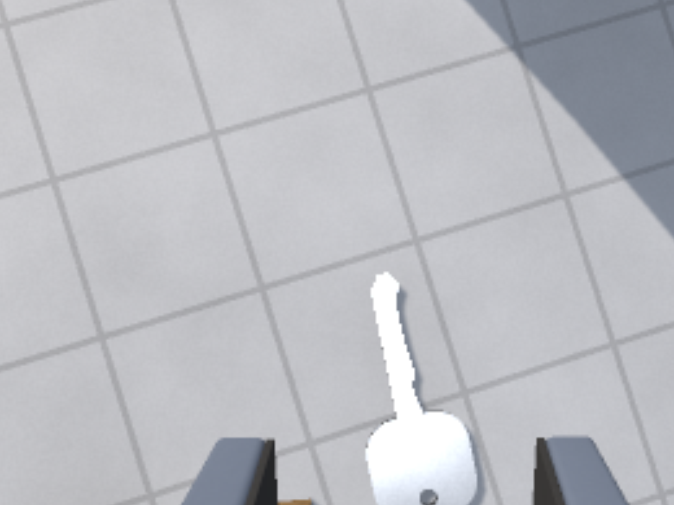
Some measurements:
the key at <416, 436> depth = 0.18 m
the spot at <27, 446> ↔ the spot at <470, 495> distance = 0.10 m
distance from the key at <416, 436> to the spot at <364, 195> = 0.05 m
the spot at <125, 475> / the spot at <172, 278> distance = 0.04 m
the spot at <172, 278> depth (from camera) = 0.19 m
range to the spot at <125, 475> = 0.18 m
real distance the spot at <457, 485> to the spot at <270, 205> = 0.07 m
